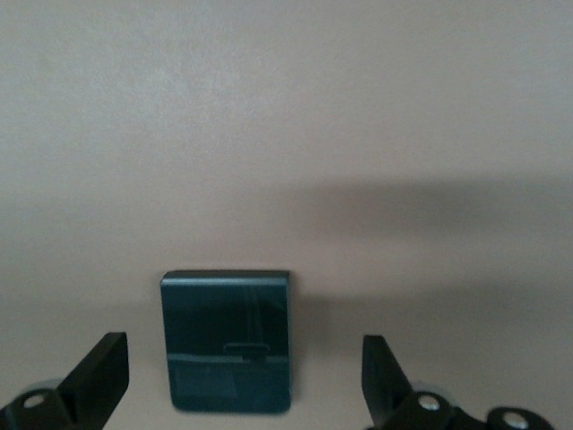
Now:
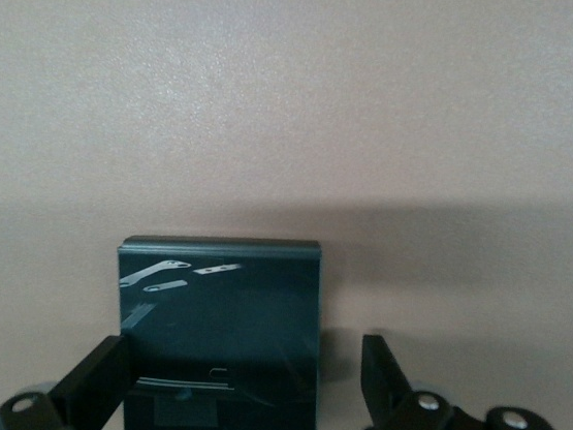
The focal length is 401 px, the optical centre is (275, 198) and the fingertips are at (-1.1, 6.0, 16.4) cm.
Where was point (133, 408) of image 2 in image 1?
[171, 375]
